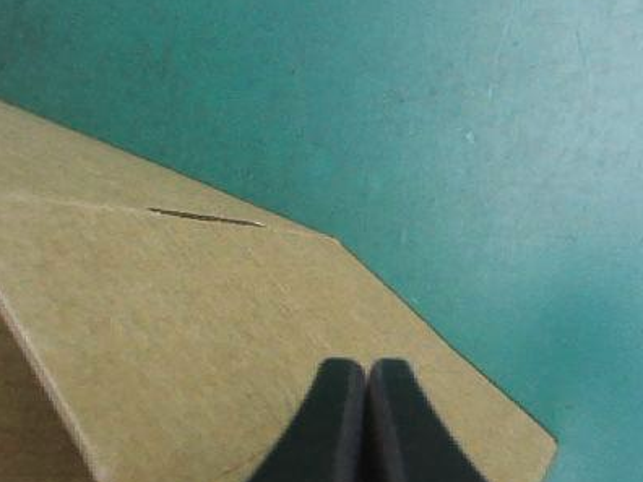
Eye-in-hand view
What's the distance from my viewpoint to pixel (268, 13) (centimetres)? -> 28.6 centimetres
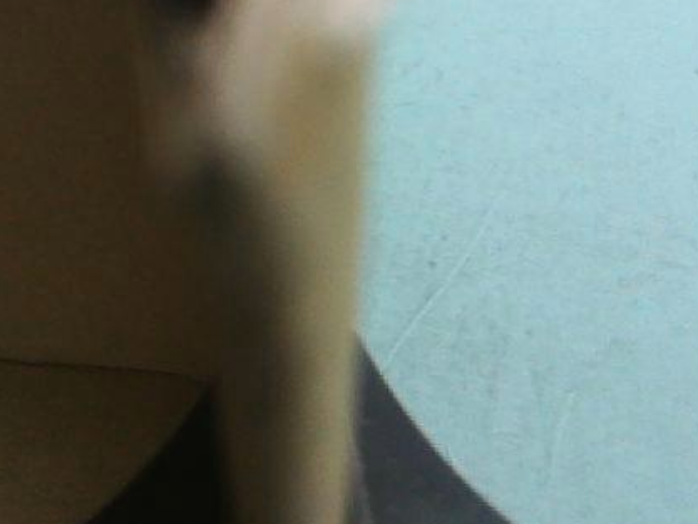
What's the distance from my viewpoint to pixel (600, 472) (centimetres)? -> 20.3 centimetres
